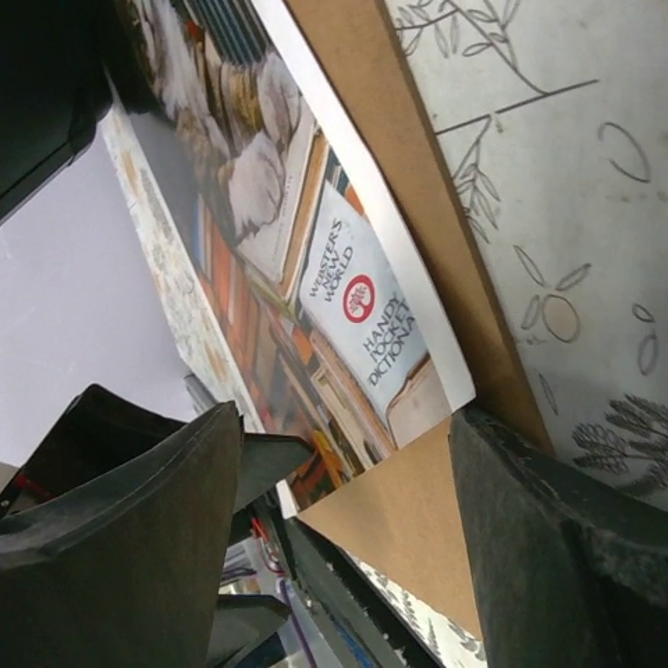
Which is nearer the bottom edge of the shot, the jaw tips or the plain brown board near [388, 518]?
The plain brown board near [388, 518].
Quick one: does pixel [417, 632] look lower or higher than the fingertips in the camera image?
Lower.
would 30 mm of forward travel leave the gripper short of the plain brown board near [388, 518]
No.
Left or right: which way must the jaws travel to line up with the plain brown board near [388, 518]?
right
